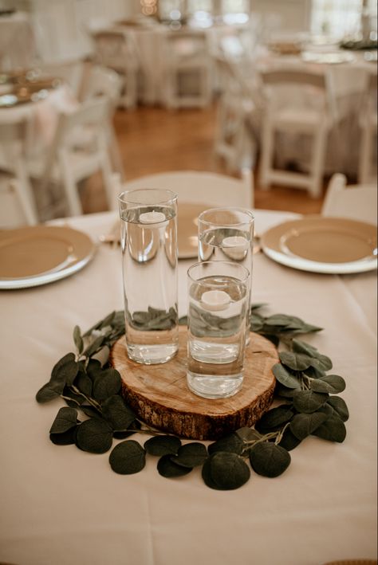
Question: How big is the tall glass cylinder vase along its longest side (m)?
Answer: about 0.28 m

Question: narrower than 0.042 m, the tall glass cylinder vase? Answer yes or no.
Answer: no

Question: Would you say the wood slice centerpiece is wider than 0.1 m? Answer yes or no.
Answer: yes

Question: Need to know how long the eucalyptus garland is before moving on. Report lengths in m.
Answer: about 0.48 m

